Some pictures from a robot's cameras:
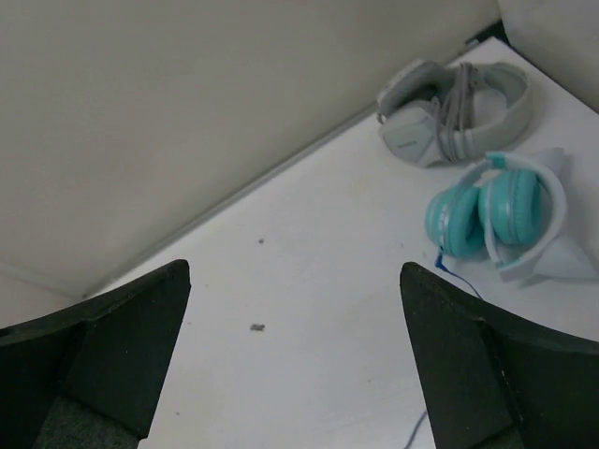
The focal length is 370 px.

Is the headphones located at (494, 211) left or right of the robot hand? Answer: The answer is right.
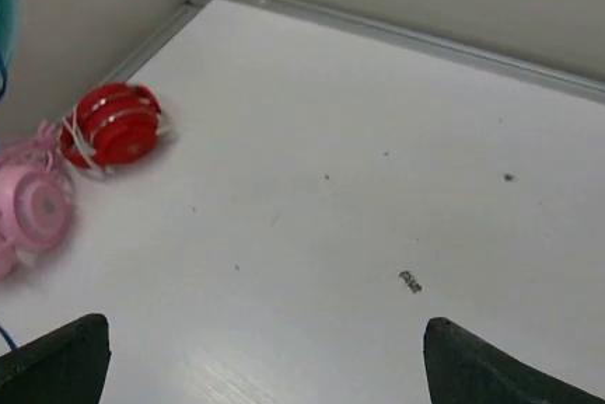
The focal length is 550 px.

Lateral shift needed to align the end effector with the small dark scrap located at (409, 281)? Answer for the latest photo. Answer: About 13.1 cm to the right.
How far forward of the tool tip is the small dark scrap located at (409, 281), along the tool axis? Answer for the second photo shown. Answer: 26.4 cm forward.
